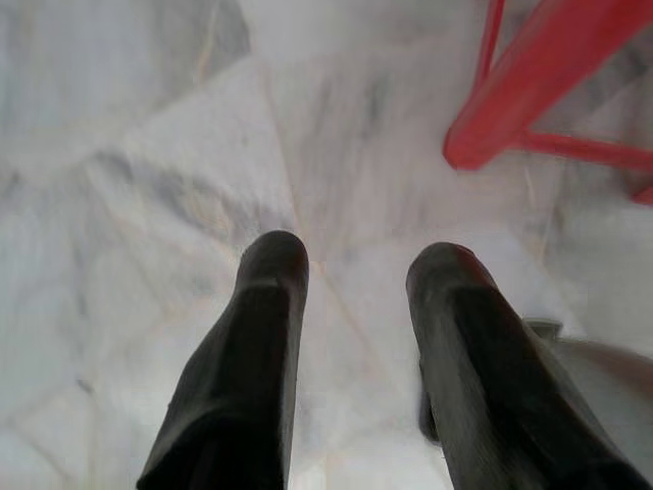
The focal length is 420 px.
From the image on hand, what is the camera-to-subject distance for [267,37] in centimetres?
70.3

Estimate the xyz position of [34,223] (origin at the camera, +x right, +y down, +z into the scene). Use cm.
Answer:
(-51.8, -3.9, 72.5)

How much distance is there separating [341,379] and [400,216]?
0.27m

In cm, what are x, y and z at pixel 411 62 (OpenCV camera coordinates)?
(13.8, -30.0, 67.5)

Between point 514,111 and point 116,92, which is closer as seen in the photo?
point 514,111

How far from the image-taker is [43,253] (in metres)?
0.72

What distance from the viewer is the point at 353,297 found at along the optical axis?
65.1cm

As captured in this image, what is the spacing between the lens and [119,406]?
67.8 cm

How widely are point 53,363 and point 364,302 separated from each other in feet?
1.76

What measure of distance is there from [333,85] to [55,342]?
639 mm

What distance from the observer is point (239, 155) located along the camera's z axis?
2.260 feet

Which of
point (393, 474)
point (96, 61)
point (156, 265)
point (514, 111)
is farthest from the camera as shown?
point (96, 61)

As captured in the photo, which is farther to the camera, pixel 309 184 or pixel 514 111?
pixel 309 184

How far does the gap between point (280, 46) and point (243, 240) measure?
33.6 cm

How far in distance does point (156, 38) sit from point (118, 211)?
1.052 ft

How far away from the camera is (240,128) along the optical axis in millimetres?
693

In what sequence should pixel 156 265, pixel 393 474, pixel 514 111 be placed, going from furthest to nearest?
pixel 156 265
pixel 393 474
pixel 514 111

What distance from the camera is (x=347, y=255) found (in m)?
0.66

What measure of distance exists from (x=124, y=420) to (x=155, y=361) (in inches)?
4.25

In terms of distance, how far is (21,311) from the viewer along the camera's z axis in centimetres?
71.1

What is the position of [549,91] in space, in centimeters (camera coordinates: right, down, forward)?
(21.8, -15.1, 40.2)

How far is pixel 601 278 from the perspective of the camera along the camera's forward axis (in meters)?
0.62

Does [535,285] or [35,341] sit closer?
[535,285]
